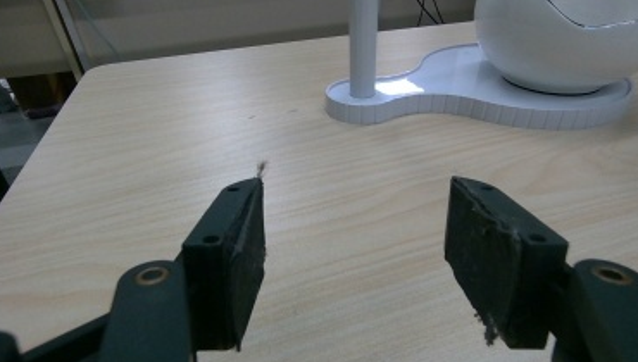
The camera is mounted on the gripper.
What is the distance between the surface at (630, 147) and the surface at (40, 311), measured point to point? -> 33.4 centimeters
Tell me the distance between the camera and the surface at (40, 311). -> 14.9 centimeters
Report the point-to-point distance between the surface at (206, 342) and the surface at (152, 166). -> 18.4 centimeters
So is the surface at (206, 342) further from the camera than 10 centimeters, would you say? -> No
